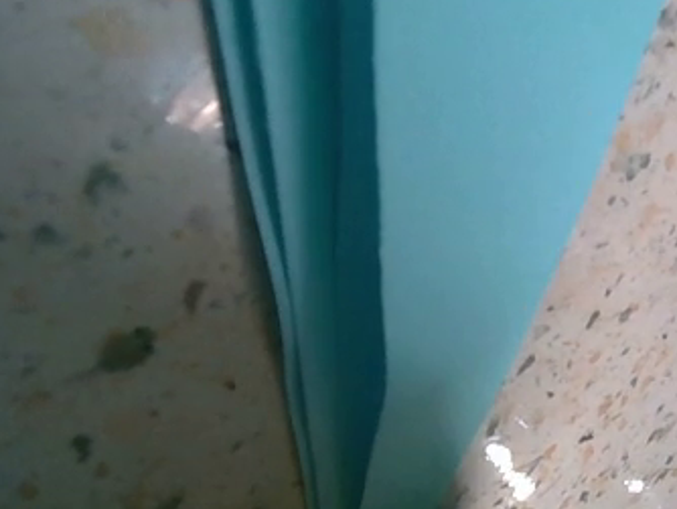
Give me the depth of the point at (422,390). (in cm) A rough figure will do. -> 7 cm.
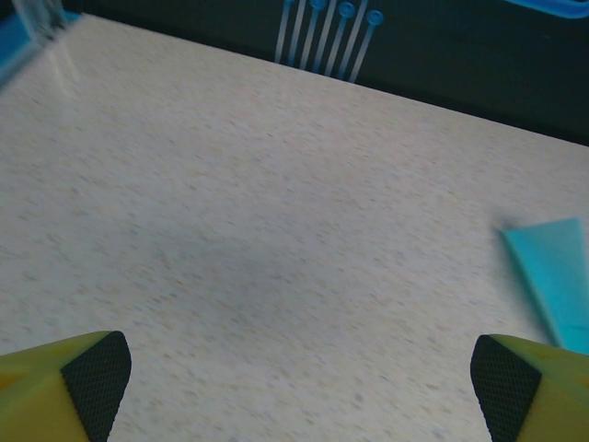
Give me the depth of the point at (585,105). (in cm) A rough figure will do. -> 50 cm.
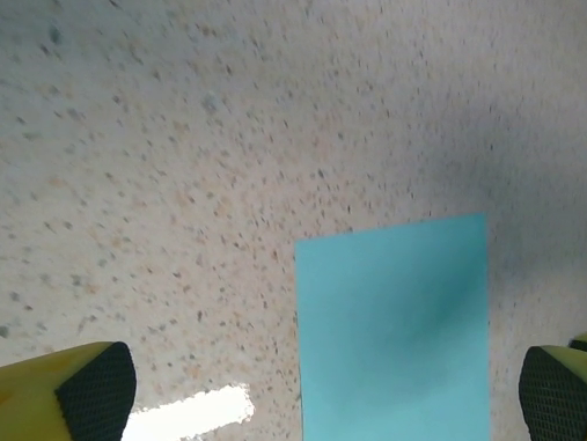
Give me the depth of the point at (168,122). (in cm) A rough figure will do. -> 19 cm.
